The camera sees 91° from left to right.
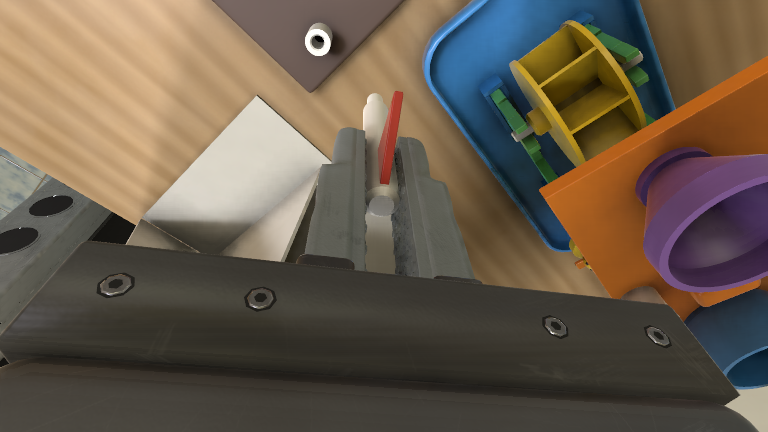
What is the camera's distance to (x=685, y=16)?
0.29 meters

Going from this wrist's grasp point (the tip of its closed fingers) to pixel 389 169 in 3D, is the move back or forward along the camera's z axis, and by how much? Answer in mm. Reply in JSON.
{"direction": "back", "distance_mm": 32}

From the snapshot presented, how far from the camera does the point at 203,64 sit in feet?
0.99

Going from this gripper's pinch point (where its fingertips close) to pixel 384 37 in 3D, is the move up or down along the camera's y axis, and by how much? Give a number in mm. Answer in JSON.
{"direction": "up", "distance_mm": 115}

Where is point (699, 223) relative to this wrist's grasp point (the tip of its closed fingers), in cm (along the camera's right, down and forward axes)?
(13.6, 2.8, 0.9)

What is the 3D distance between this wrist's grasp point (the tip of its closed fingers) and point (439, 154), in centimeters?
21.8

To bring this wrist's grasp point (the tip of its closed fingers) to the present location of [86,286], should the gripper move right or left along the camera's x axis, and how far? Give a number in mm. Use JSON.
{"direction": "left", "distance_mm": 40}

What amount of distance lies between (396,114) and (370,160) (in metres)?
0.02

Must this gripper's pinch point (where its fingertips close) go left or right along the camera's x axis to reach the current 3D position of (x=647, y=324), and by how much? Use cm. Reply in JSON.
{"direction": "right", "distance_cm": 5.3}

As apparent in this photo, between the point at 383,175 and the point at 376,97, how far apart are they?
8.0 centimetres

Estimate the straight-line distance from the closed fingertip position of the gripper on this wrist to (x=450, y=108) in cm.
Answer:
18.1

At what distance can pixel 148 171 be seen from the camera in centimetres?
35.8

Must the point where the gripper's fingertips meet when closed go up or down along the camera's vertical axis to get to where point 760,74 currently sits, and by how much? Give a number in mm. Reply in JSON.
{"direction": "up", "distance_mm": 27}

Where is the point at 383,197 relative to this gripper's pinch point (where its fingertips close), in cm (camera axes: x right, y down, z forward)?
(0.3, 1.9, -3.3)

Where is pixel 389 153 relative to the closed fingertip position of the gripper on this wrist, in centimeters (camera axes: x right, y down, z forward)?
(0.4, 0.5, -3.4)

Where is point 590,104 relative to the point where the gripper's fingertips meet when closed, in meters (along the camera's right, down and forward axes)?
(0.128, -0.043, 0.078)

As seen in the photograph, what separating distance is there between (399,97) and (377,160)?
2.5 centimetres

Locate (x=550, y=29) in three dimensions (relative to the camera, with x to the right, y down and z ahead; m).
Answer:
(0.128, -0.143, 0.290)

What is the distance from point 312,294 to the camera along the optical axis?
0.202 feet

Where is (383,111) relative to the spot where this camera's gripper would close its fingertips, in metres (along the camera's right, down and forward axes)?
(0.002, -0.022, 0.017)
